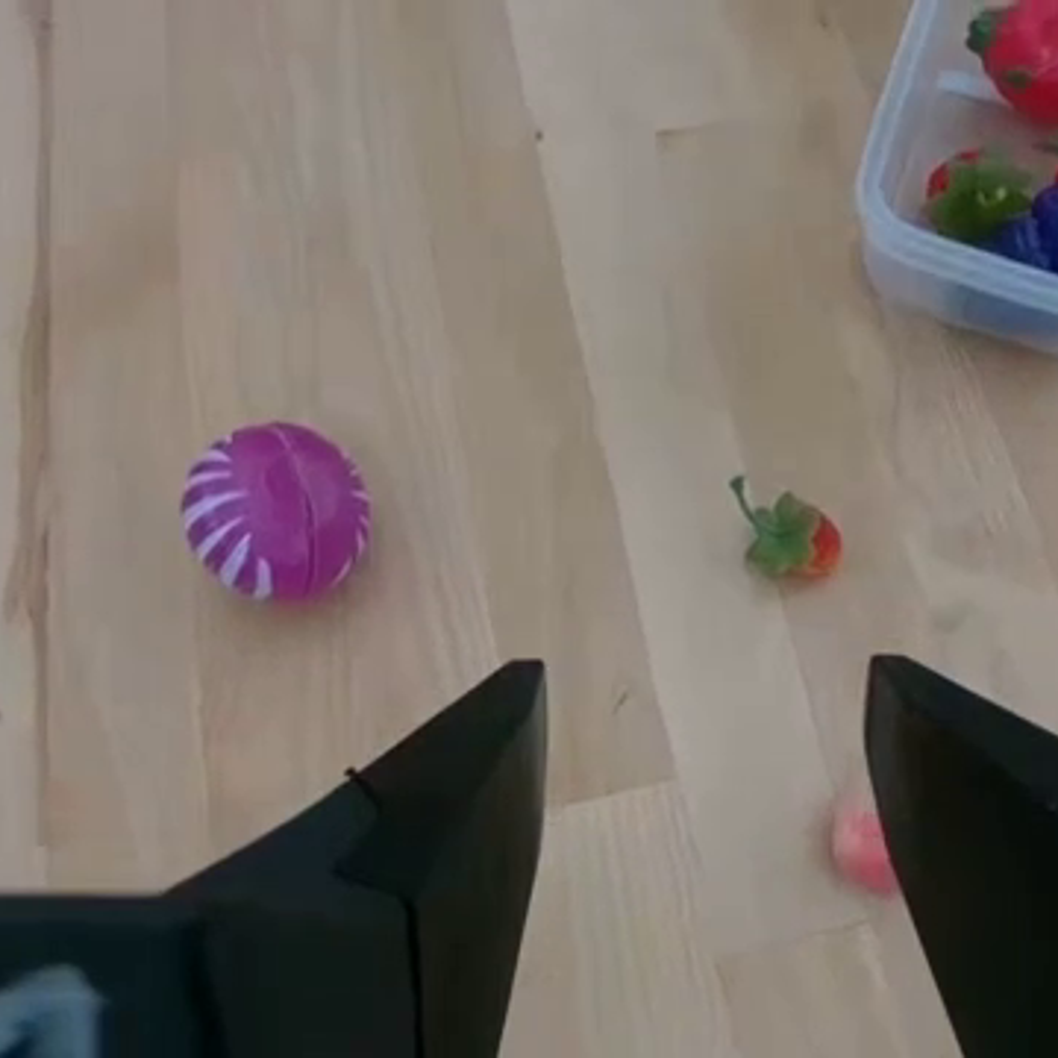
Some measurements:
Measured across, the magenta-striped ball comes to 52 mm.
